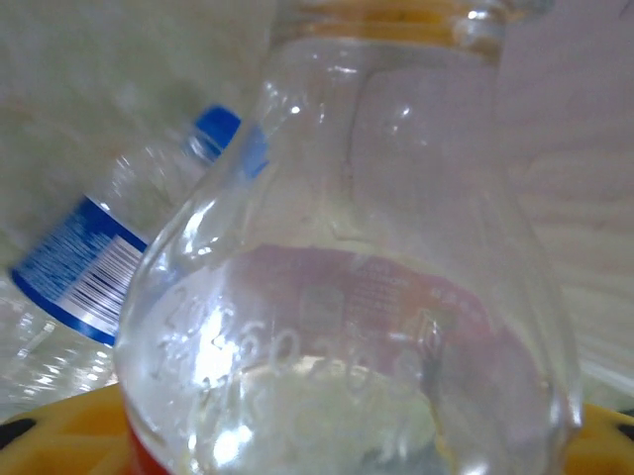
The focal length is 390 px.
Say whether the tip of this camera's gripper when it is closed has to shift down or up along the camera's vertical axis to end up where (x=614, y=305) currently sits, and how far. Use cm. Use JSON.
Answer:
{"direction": "down", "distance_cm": 3.4}

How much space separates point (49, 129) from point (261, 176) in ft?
0.344

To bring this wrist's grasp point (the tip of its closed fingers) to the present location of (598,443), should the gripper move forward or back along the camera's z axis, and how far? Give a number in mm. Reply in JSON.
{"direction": "back", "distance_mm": 38}

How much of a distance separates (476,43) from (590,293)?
244mm

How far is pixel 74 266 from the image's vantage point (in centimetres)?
14.7

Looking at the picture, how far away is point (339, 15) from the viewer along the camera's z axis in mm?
237

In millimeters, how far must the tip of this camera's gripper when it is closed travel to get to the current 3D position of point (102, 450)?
51

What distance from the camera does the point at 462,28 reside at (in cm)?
25.4

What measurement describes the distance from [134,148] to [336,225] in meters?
0.114

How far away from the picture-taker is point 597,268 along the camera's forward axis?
334mm

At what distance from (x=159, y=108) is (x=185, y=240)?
71mm

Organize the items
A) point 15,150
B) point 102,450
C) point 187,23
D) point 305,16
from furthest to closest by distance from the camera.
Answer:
1. point 305,16
2. point 187,23
3. point 15,150
4. point 102,450

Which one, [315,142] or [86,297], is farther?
[315,142]

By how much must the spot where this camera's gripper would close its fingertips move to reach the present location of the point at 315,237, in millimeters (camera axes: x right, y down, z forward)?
(-2, -29, 118)

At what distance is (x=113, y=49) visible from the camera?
0.191m

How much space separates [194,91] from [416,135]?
0.143 meters

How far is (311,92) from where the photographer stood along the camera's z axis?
23.5cm

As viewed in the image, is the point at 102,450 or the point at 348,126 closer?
the point at 102,450

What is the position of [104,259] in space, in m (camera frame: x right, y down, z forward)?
(-0.082, 0.009, 0.149)

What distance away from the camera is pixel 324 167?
0.234 meters

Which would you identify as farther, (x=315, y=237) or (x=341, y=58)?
(x=341, y=58)

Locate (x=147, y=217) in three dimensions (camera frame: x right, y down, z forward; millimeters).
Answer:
(-90, -11, 204)

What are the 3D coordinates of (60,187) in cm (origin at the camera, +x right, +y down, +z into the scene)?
(-12.5, -2.4, 18.8)

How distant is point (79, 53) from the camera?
0.610 feet

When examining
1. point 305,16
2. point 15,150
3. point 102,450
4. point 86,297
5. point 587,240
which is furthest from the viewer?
point 587,240

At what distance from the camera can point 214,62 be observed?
210 millimetres

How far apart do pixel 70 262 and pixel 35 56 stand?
10.6cm
